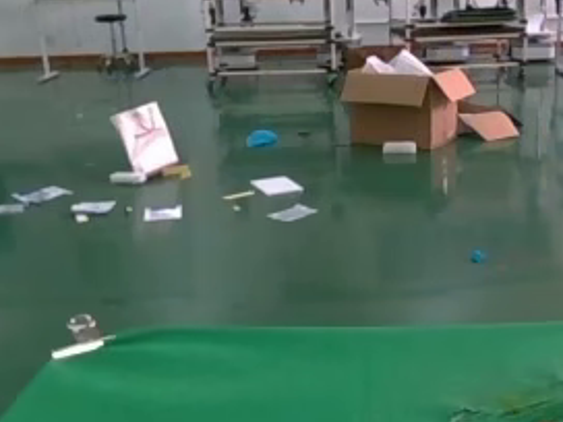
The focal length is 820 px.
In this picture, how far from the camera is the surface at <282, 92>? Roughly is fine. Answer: 5.6 meters
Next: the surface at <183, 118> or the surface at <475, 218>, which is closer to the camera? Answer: The surface at <475, 218>
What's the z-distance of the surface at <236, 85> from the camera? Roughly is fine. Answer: 5.7 meters
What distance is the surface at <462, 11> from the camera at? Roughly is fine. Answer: 5.6 meters
